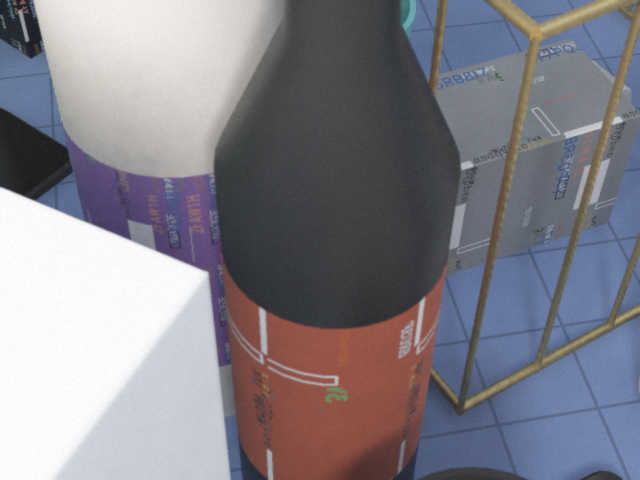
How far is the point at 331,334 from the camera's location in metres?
0.327

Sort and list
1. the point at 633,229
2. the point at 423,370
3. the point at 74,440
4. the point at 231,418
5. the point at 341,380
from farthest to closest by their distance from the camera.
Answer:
the point at 633,229
the point at 231,418
the point at 423,370
the point at 341,380
the point at 74,440

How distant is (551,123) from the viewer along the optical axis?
1.630 ft

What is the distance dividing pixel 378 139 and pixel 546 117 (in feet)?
0.770

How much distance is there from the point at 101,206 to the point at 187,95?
72 mm

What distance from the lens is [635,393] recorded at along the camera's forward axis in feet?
1.604

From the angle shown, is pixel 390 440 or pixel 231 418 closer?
pixel 390 440

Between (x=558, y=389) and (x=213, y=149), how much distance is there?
223mm

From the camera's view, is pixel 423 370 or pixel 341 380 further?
pixel 423 370

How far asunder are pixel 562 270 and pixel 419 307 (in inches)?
5.02

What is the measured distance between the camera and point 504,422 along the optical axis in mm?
478

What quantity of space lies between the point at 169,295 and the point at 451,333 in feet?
1.166

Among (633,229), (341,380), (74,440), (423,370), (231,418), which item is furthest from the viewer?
(633,229)

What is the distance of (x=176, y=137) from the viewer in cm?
34.7

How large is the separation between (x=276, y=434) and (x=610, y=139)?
0.759 ft

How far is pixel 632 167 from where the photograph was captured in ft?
1.929

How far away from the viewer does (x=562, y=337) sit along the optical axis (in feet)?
1.672

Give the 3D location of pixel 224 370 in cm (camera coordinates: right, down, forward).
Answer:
(-4.1, 5.6, 45.1)

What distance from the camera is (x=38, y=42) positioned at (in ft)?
2.106

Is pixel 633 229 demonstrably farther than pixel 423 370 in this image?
Yes

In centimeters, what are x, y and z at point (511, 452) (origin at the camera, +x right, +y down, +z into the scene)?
(8.5, 9.4, 46.8)

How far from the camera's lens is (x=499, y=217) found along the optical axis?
0.380m

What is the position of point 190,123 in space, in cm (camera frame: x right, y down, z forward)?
(-4.2, -3.8, 34.4)
